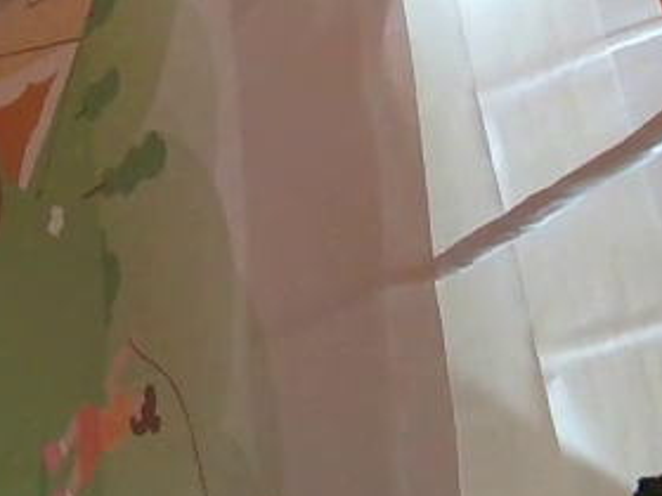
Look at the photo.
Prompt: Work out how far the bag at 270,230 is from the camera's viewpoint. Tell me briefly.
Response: Maybe 17.5 cm.

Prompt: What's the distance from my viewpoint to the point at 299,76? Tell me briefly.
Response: Somewhere near 17.6 cm.

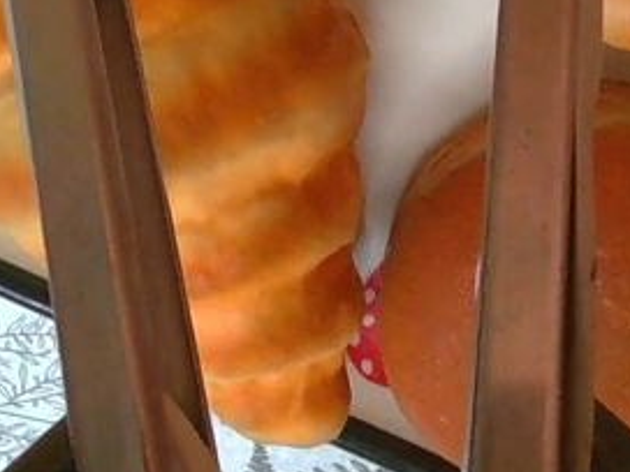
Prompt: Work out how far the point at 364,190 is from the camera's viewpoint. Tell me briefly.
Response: Maybe 18.3 cm.

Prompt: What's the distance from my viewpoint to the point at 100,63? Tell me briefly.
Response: Somewhere near 8.7 cm.

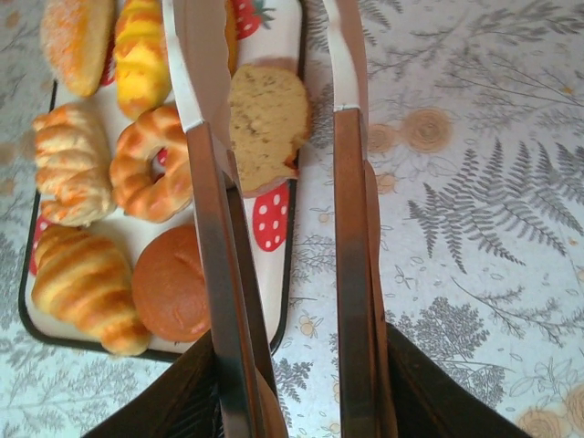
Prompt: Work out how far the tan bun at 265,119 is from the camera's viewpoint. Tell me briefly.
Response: Maybe 29.0 cm.

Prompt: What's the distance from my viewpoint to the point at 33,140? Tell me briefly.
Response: Somewhere near 38.4 cm.

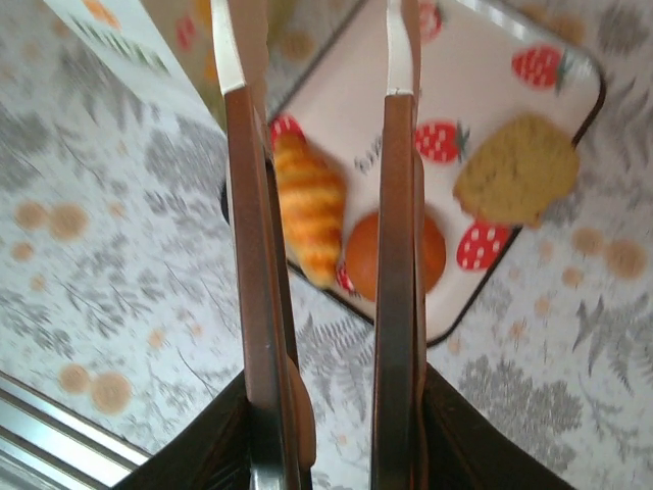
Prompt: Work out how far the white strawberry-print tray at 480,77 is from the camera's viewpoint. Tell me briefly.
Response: Maybe 41.7 cm.

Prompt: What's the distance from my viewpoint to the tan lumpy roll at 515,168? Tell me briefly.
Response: Somewhere near 37.2 cm.

